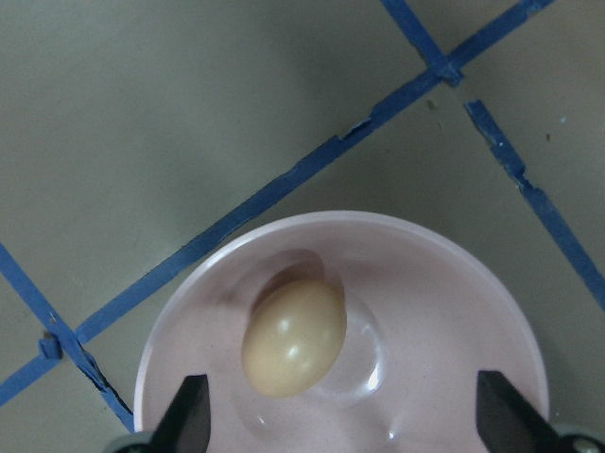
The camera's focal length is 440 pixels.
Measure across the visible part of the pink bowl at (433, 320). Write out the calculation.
Real size ≈ 13.3 cm
Edge pixels: (151, 332), (531, 332)
Apparent size = 531 − 151 = 380 px
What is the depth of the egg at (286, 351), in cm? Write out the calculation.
Real size ≈ 5.7 cm
Edge pixels: (264, 395), (322, 281)
Apparent size = √((322 − 264)² + (395 − 281)²) = 128 px
Depth = focal length × real size ÷ apparent size = 440 × 5.7 ÷ 128 = 19.6 cm
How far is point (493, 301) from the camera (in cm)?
15.9
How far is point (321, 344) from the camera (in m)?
0.190
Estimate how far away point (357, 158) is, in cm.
21.8
